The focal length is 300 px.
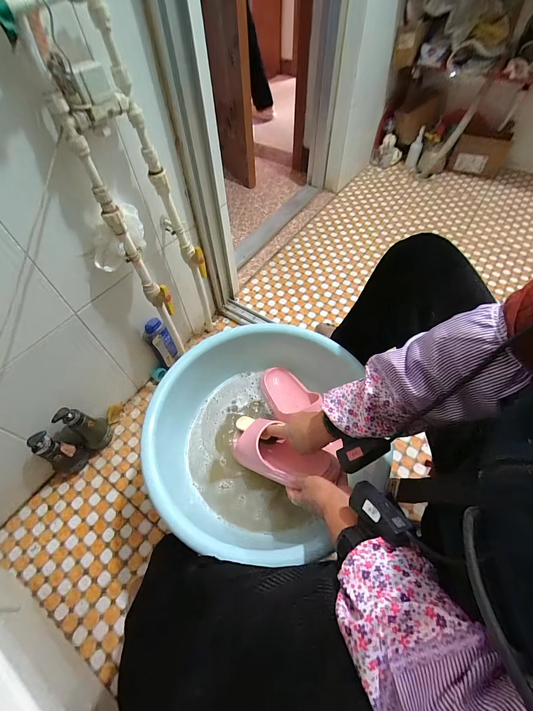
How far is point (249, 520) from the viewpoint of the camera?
0.563 metres

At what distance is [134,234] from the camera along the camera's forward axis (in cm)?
58.5

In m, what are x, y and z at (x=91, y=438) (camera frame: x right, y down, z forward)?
(-0.437, 0.208, 0.745)

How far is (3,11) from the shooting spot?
314mm

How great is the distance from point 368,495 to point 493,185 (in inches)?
59.69

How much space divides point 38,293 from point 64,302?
0.151 ft

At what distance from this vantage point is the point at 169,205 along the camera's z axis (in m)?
0.625

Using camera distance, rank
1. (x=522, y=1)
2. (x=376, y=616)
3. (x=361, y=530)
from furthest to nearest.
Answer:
1. (x=522, y=1)
2. (x=361, y=530)
3. (x=376, y=616)

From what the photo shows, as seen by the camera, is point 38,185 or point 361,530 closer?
point 361,530

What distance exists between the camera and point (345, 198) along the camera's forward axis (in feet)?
4.289

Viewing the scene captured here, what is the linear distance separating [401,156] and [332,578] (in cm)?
161.7

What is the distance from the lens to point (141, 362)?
0.846 meters

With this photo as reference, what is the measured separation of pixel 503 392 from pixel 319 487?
261 mm

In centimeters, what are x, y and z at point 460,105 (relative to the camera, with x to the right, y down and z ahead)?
(72.6, -93.6, 111.5)

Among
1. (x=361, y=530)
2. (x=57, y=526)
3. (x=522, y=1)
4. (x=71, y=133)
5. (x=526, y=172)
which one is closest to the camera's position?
(x=361, y=530)

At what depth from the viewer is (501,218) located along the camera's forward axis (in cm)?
116.9

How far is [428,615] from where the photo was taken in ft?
0.775

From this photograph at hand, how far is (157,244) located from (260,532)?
0.658 meters

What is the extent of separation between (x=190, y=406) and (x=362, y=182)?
126.4cm

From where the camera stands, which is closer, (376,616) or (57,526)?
(376,616)

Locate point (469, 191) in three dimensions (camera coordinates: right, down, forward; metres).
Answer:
(0.858, -0.692, 1.260)

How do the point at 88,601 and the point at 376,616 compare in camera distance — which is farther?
the point at 88,601

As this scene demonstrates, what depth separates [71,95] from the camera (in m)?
0.406
